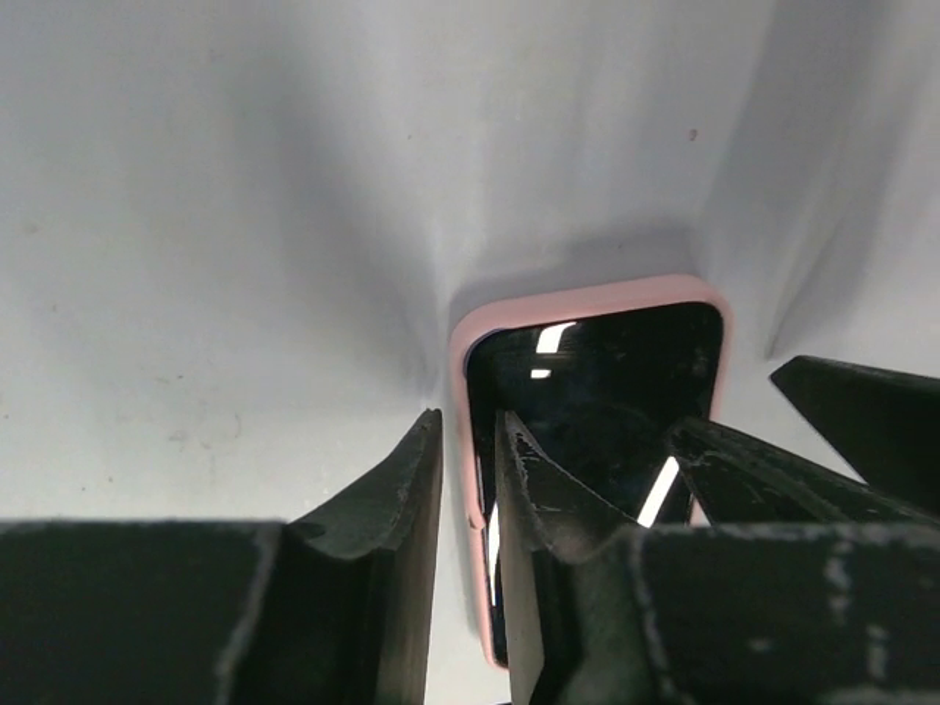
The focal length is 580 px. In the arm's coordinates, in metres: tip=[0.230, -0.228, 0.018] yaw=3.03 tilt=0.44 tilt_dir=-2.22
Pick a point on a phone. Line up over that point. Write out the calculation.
Phone: pixel (598, 366)
Going straight down, the gripper lands at: (465, 417)
Offset right in the picture ≈ 0.035 m
Offset up in the picture ≈ 0.011 m
Picture right, in the arm's axes = (cos(yaw), sin(yaw)) = (cos(3.03), sin(3.03)) = (-0.994, 0.111)
Picture up, in the arm's axes = (-sin(yaw), cos(yaw)) = (-0.111, -0.994)
Move = offset right × picture right + offset up × picture up = 0.035 × (-0.994, 0.111) + 0.011 × (-0.111, -0.994) = (-0.036, -0.007) m
Goal = tip + move = (0.230, -0.228) + (-0.036, -0.007) = (0.194, -0.235) m
Distance to move = √((-0.036)² + (-0.007)²) = 0.037 m
Already lined up (within 0.02 m)? 0.037 ≥ 0.02, so no
